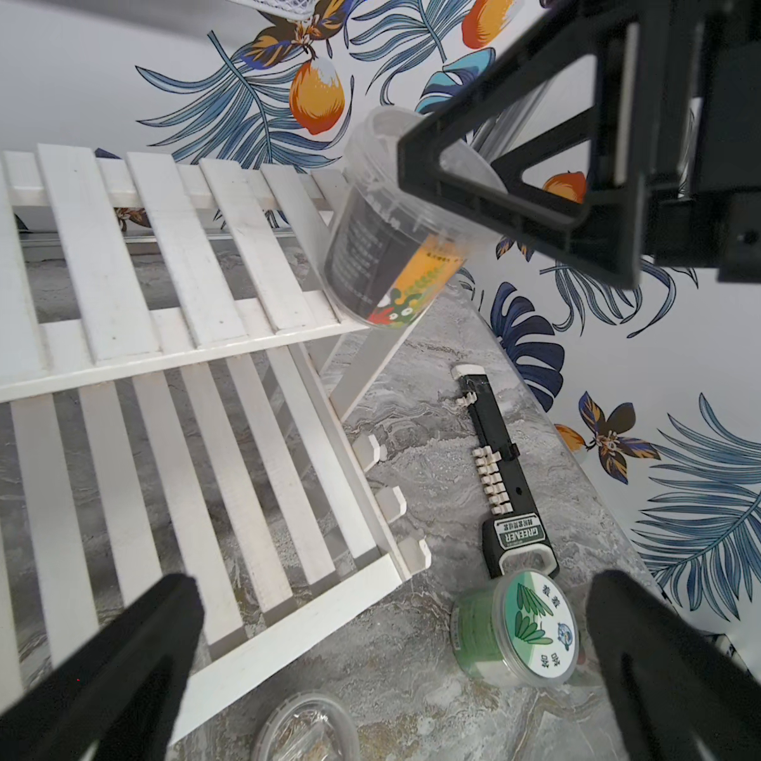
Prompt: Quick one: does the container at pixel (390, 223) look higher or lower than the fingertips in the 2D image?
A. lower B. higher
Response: B.

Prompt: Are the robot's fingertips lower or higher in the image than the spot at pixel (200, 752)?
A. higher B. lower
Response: A.

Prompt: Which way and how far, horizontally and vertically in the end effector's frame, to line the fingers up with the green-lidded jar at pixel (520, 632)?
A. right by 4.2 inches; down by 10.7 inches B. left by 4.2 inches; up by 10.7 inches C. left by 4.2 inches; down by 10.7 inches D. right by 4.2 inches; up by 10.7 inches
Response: A.

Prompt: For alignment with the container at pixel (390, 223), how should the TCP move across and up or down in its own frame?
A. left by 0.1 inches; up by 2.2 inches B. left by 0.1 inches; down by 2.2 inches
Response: A.

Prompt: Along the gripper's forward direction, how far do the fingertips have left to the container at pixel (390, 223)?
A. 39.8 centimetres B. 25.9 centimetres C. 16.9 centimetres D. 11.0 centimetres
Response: D.

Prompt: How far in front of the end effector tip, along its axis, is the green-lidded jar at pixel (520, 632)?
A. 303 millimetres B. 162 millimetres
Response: B.

